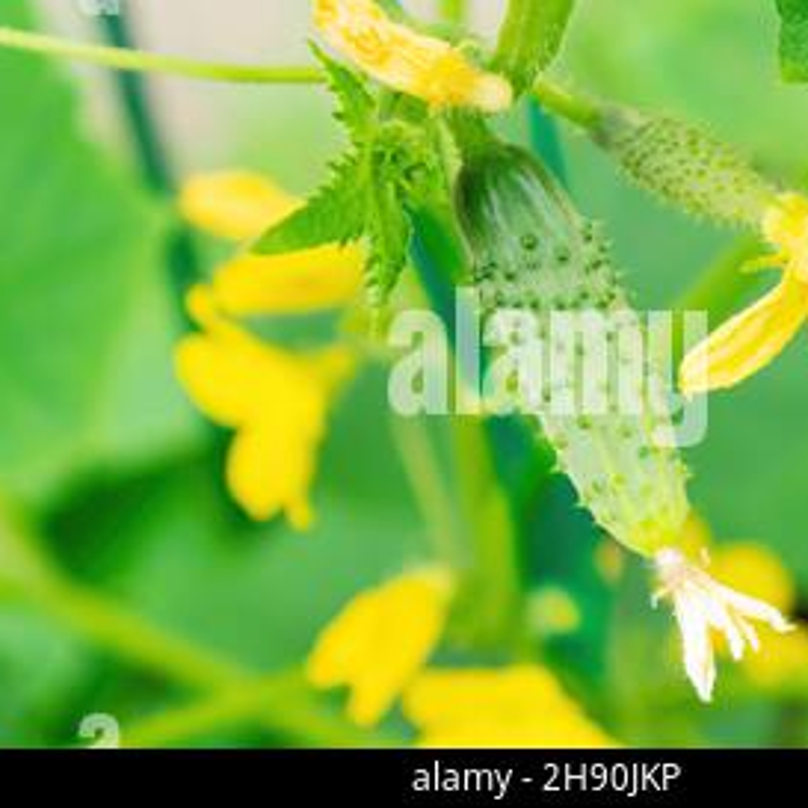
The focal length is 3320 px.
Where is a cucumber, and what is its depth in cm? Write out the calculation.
Location: (540, 294)
Edge pixels: (486, 143), (661, 549)
Size in pixels = sqrt((661 - 486)**2 + (549 - 143)**2) = 442 px
Real size ~ 7.2 cm
Distance from the camera = focal length * real size / size in pixels = 3320 * 7.2 / 442 = 54.1 cm
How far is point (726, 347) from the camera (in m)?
0.54
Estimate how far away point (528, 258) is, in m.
0.54
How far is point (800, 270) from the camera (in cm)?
54.0
